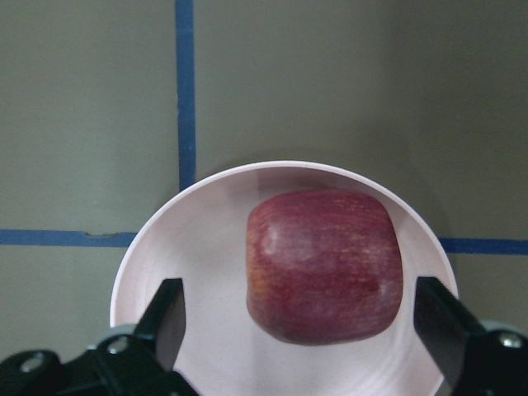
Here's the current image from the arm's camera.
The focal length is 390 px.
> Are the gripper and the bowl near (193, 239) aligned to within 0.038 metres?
nope
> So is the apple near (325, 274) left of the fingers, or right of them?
right
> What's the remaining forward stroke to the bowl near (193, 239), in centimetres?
6 centimetres
